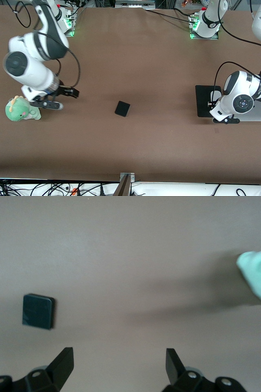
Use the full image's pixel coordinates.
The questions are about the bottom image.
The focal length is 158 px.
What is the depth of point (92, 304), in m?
0.392
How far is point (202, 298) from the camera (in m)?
0.376
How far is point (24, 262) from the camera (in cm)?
38.3
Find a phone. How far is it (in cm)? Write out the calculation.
Pixel: (37, 311)
Edge pixels: (37, 327), (39, 295)
Span in the image = sqrt((39 - 37)^2 + (327 - 295)^2) = 32 px
Real span ≈ 8.2 cm
Depth = focal length * real span / span in the image = 158 * 8.2 / 32 = 40.5 cm
